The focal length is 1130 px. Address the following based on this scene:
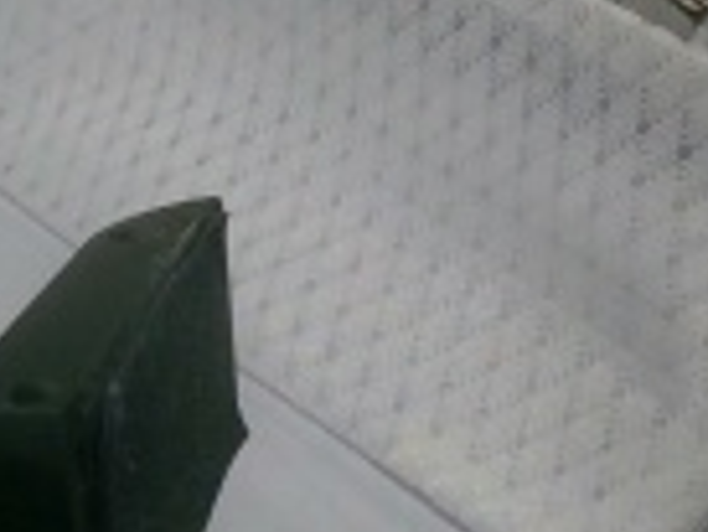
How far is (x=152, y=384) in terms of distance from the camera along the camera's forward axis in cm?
8.3

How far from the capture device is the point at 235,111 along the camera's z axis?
19.5cm

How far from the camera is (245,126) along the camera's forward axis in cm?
19.3

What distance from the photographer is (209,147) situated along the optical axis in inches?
7.60

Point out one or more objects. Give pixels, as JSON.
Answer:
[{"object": "white mesh laundry bag", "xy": [441, 64]}]

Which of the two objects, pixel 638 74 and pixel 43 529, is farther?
pixel 638 74

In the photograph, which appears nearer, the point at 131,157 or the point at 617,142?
the point at 617,142

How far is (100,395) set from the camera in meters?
0.074

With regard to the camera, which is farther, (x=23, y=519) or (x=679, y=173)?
(x=679, y=173)

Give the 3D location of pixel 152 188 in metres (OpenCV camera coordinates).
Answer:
(-0.033, -0.013, 0.192)

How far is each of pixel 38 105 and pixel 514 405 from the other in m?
0.106

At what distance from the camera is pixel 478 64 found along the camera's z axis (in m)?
0.175

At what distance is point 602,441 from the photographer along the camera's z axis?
148 mm

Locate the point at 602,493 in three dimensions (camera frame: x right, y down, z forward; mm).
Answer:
(33, 30, 145)

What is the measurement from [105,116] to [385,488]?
0.287 ft

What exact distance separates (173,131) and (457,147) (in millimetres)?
51

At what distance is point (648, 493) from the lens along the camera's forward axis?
0.143 metres
